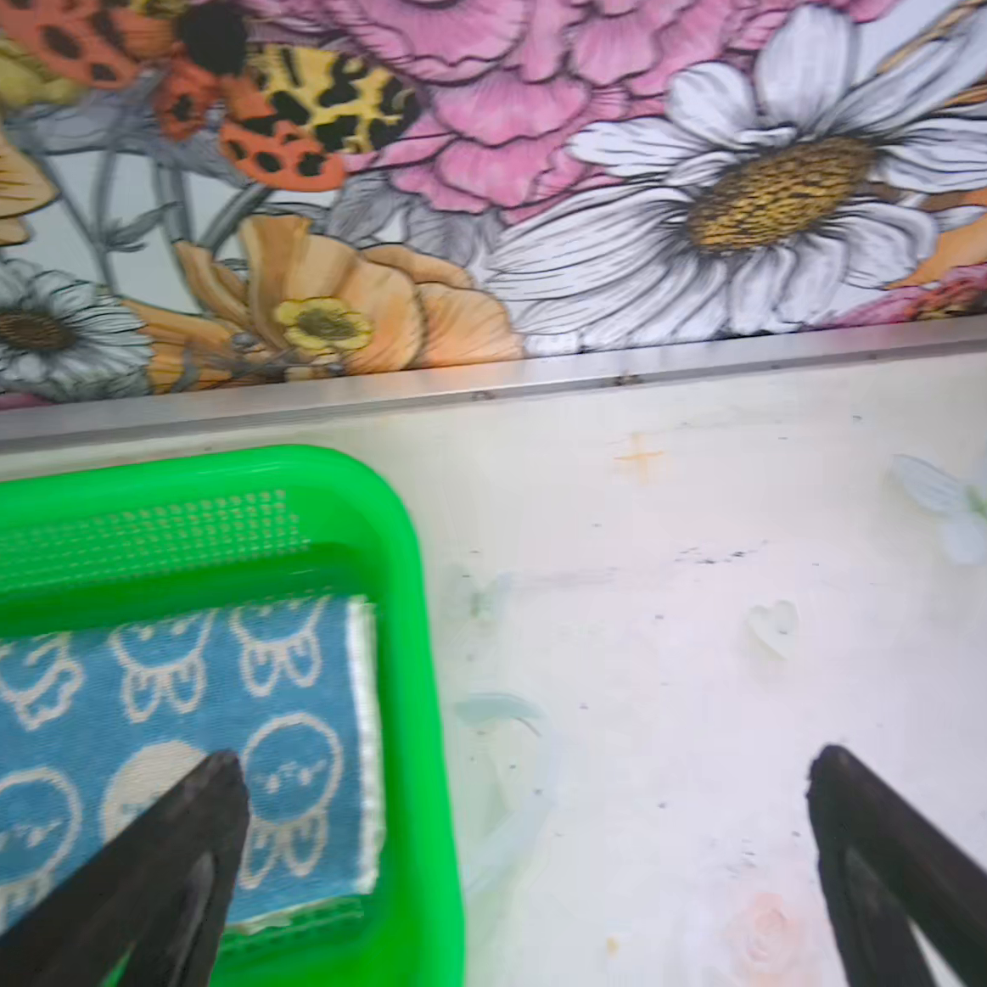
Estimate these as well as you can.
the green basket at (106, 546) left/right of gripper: left
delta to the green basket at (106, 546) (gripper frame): left 8.8 inches / down 3.5 inches / forward 7.6 inches
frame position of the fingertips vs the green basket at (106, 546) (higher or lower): lower
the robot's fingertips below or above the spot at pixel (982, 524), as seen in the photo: below
